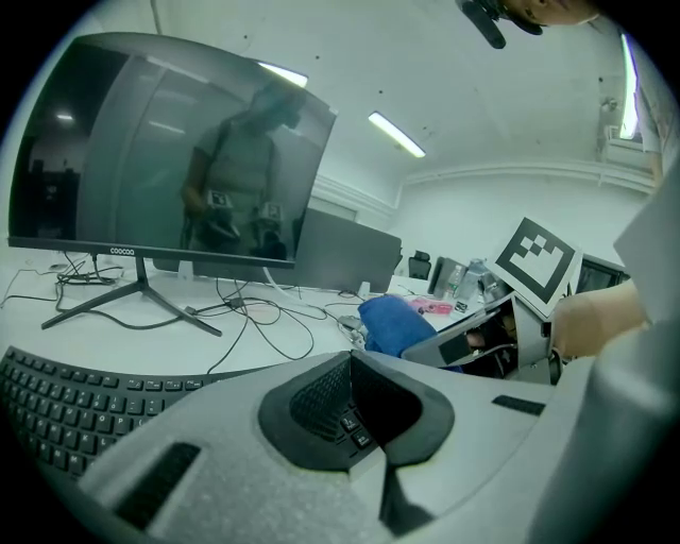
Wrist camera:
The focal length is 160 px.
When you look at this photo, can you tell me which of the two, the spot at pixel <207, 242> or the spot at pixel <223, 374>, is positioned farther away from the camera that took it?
spot at pixel <207, 242>
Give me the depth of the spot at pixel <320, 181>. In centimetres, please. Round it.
286
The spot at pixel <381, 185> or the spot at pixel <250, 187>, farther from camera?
spot at pixel <381, 185>
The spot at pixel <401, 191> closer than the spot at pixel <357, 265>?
nope
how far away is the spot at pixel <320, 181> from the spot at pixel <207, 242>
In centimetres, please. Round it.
316
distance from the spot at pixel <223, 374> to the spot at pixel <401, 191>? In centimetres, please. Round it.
436
